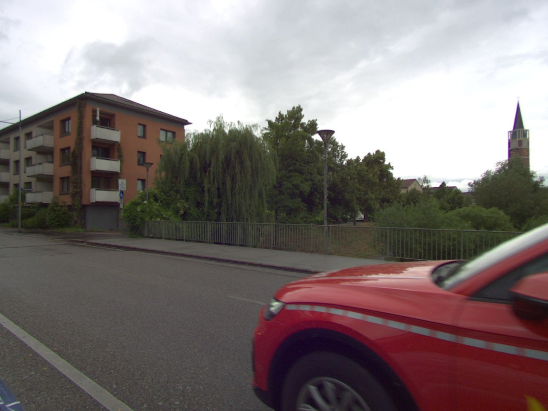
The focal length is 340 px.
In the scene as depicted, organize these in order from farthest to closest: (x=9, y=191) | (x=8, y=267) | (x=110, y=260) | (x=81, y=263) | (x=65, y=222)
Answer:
(x=9, y=191)
(x=65, y=222)
(x=110, y=260)
(x=81, y=263)
(x=8, y=267)

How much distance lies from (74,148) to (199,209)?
1580 centimetres

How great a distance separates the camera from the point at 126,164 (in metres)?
32.7

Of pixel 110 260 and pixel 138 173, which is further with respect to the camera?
pixel 138 173

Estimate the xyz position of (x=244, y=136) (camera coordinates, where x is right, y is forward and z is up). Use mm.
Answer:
(-2083, 22795, 4494)

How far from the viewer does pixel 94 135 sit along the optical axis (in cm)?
2942

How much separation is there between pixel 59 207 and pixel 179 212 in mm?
15246

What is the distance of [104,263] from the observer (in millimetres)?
10398

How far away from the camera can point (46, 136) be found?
32.8 m

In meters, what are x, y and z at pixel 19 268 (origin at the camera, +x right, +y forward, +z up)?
(-7.06, 9.06, -1.68)

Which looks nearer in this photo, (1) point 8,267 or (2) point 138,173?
(1) point 8,267

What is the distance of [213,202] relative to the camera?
22.4m

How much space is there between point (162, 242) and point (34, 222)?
73.5 ft

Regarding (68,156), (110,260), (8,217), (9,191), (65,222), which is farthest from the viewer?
(9,191)

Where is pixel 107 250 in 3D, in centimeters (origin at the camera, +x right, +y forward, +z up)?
(-768, 1521, -198)

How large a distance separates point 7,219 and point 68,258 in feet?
120

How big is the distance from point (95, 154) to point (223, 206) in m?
17.0

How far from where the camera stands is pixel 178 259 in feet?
38.5

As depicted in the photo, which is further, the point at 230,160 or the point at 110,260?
the point at 230,160

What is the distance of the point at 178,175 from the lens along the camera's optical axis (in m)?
22.7

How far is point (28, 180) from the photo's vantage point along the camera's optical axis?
3698cm

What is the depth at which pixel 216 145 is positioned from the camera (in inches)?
910

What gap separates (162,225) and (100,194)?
13.5 m
